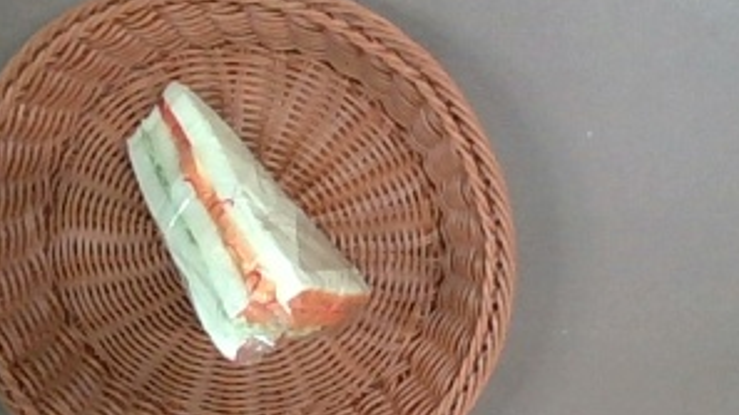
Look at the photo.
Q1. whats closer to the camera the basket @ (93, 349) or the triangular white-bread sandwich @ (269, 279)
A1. The triangular white-bread sandwich, by the look of it.

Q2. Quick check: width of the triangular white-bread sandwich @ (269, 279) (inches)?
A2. Just about 2.5 inches.

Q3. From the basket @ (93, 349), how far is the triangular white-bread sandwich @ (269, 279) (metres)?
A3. I'd say 0.140 metres.

